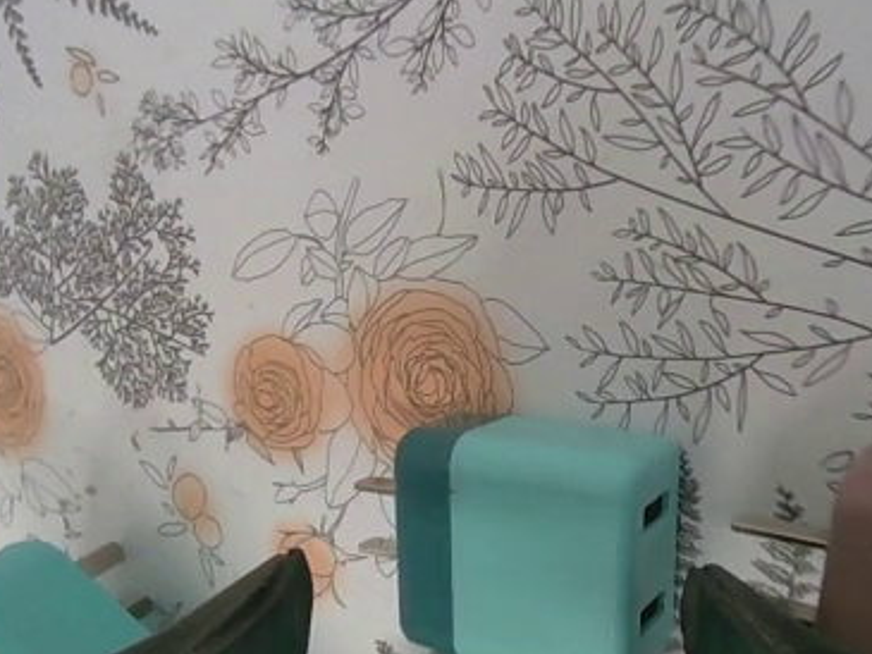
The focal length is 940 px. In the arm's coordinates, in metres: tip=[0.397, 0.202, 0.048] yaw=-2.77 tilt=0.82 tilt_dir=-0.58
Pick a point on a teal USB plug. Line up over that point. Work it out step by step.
Teal USB plug: pixel (536, 526)
Going straight down, the gripper lands at: (517, 570)
Offset right in the picture ≈ 0.003 m
Offset up in the picture ≈ 0.007 m
Picture right, in the arm's axes = (cos(yaw), sin(yaw)) = (cos(-2.77), sin(-2.77)) = (-0.932, -0.363)
Picture up, in the arm's axes = (-sin(yaw), cos(yaw)) = (0.363, -0.932)
Move = offset right × picture right + offset up × picture up = 0.003 × (-0.932, -0.363) + 0.007 × (0.363, -0.932) = (0.000, -0.008) m
Target = tip + move = (0.397, 0.202) + (0.000, -0.008) = (0.397, 0.194) m
Length of the move = √(0.000² + (-0.008)²) = 0.008 m
Lined up to begin with (within 0.02 m)? 0.008 < 0.02, so yes
